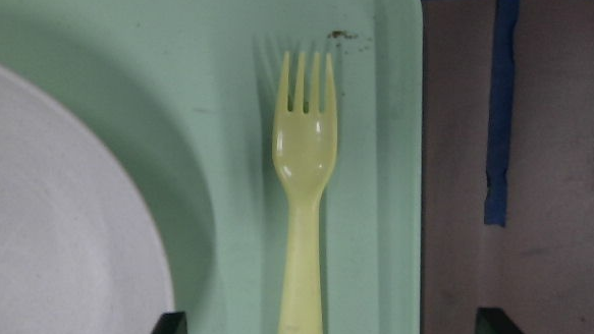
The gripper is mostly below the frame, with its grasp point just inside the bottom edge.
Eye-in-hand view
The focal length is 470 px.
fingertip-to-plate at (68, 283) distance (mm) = 129
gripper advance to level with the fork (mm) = 46
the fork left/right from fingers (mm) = left by 8
